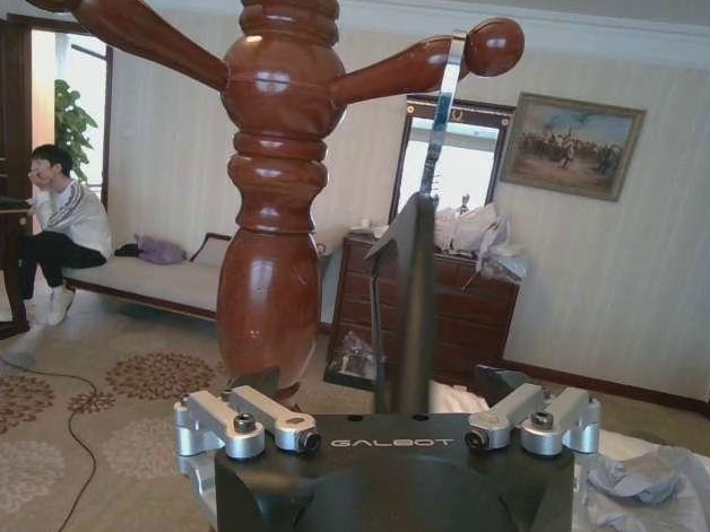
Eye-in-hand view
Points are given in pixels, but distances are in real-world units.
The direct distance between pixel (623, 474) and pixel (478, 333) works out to 1.898 meters.
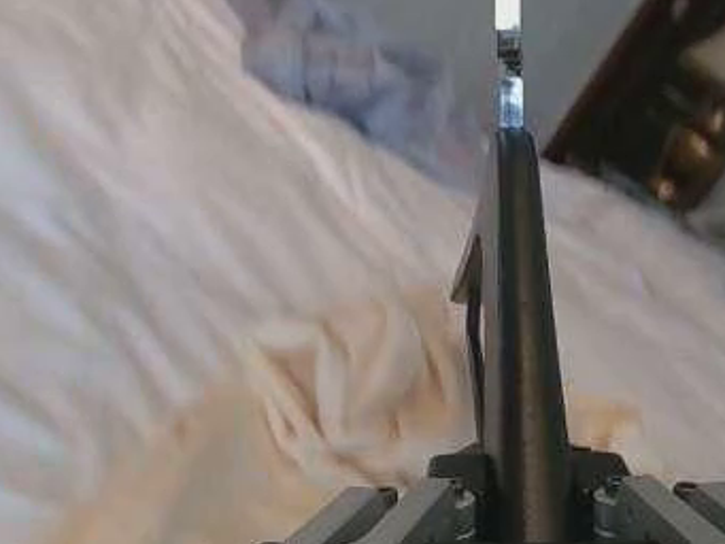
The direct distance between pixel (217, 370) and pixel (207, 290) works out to 0.081 meters.
